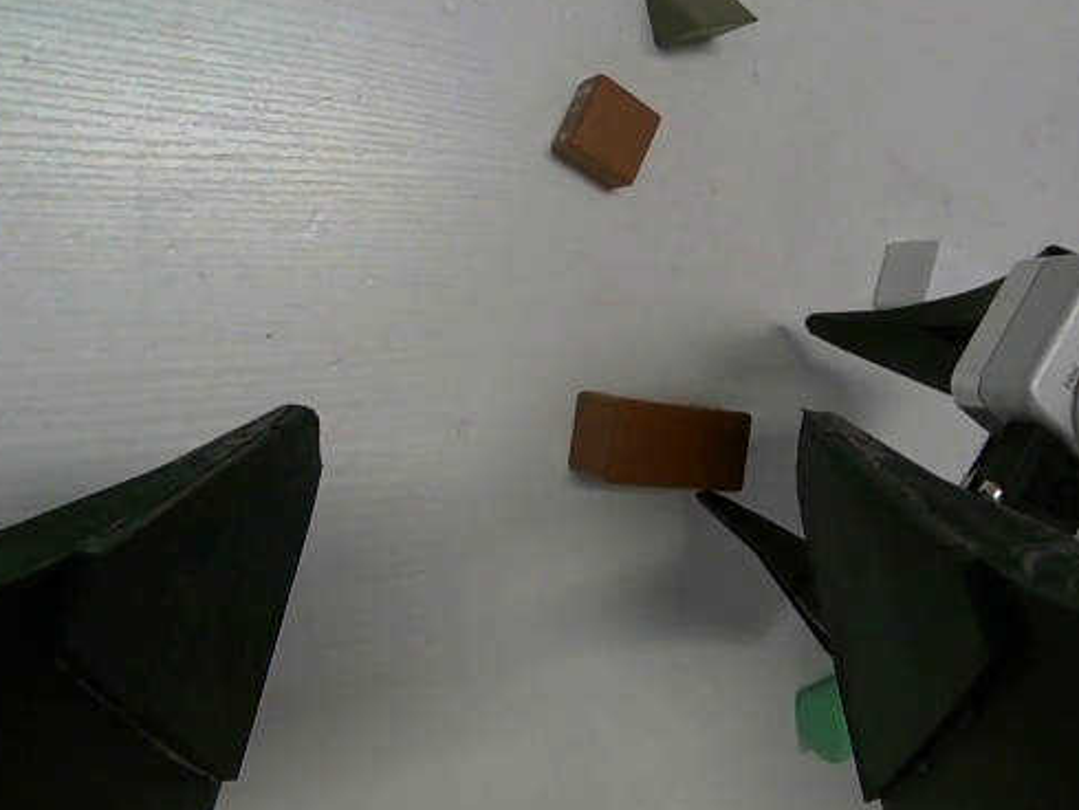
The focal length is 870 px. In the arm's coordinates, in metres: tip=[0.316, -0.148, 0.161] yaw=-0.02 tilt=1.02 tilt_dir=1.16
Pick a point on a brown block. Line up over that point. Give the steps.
Brown block: pixel (628, 443)
Spot straight below the gripper: (327, 392)
Gap right in the picture ≈ 0.094 m
Gap up in the picture ≈ -0.018 m
Picture right, in the arm's axes = (cos(yaw), sin(yaw)) = (cos(-0.02), sin(-0.02)) = (1.000, -0.020)
Picture up, in the arm's axes = (-sin(yaw), cos(yaw)) = (0.020, 1.000)
Move = gap right × picture right + gap up × picture up = 0.094 × (1.000, -0.020) + (-0.018) × (0.020, 1.000) = (0.094, -0.020) m
Goal = tip + move = (0.316, -0.148) + (0.094, -0.020) = (0.410, -0.168) m
Length of the move = √(0.094² + (-0.020)²) = 0.096 m
Already lined up (within 0.02 m)? 0.096 ≥ 0.02, so no
